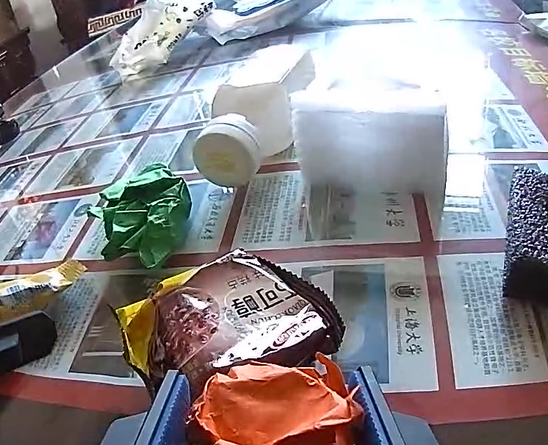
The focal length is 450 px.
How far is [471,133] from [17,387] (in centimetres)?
31.7

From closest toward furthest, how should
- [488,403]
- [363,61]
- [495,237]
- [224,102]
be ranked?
1. [488,403]
2. [495,237]
3. [224,102]
4. [363,61]

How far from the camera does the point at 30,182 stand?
363 millimetres

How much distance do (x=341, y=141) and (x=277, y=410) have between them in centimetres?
16.3

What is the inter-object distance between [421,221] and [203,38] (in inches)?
19.77

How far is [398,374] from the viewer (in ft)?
0.531

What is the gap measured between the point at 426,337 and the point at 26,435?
0.182m

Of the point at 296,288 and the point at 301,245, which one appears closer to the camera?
the point at 296,288

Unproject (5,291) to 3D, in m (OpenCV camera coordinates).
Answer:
(-0.139, 0.033, 0.202)

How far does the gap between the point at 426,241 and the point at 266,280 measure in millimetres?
88

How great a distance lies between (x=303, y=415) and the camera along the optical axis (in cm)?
10.5

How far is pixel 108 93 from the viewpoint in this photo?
510mm

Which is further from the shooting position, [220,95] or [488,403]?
[220,95]

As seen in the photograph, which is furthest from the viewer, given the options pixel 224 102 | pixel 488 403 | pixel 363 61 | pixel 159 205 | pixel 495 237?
pixel 363 61

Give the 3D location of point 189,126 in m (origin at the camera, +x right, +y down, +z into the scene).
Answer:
(-0.071, -0.082, 0.373)

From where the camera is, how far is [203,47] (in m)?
0.578

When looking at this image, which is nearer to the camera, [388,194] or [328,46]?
[388,194]

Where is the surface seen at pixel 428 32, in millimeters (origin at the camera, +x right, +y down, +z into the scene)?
(182, -228, 480)

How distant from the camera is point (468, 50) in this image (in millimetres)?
421

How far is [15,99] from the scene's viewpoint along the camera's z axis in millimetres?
647

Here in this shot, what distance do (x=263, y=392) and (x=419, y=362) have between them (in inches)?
3.13

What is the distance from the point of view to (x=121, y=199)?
0.246 meters

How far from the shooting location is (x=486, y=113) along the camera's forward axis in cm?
30.8
